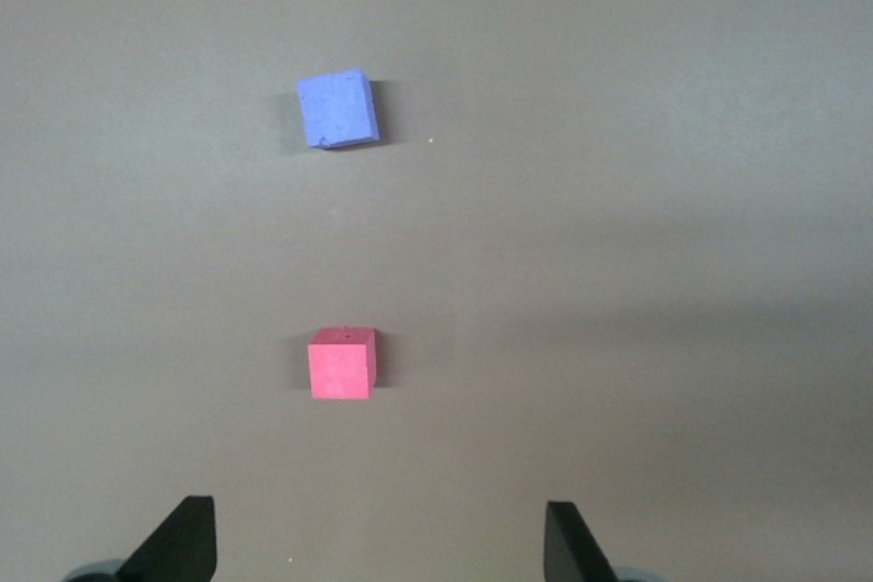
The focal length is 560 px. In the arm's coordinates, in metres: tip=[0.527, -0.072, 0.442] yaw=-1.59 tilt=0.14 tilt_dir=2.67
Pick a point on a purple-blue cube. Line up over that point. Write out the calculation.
Purple-blue cube: at (336, 100)
Going straight down, the gripper lands at: (433, 288)
Error right in the image ≈ -0.082 m
Error up in the image ≈ 0.184 m
Image right, in the arm's axes = (cos(yaw), sin(yaw)) = (cos(-1.59), sin(-1.59)) = (-0.019, -1.000)
Image up, in the arm's axes = (-sin(yaw), cos(yaw)) = (1.000, -0.019)
Move = error right × image right + error up × image up = -0.082 × (-0.019, -1.000) + 0.184 × (1.000, -0.019) = (0.186, 0.079) m
New position = tip + move = (0.527, -0.072) + (0.186, 0.079) = (0.713, 0.007) m
Distance to move = √(0.186² + 0.079²) = 0.202 m
Already lined up (within 0.02 m)? 0.202 ≥ 0.02, so no
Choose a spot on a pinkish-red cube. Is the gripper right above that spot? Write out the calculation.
Pinkish-red cube: at (343, 352)
Going straight down, the gripper lands at: (433, 288)
Error right in the image ≈ -0.089 m
Error up in the image ≈ -0.054 m
Image right, in the arm's axes = (cos(yaw), sin(yaw)) = (cos(-1.59), sin(-1.59)) = (-0.019, -1.000)
Image up, in the arm's axes = (-sin(yaw), cos(yaw)) = (1.000, -0.019)
Move = error right × image right + error up × image up = -0.089 × (-0.019, -1.000) + (-0.054) × (1.000, -0.019) = (-0.052, 0.090) m
New position = tip + move = (0.527, -0.072) + (-0.052, 0.090) = (0.475, 0.018) m
Distance to move = √((-0.052)² + 0.090²) = 0.104 m
Lined up (within 0.02 m)? 0.104 ≥ 0.02, so no
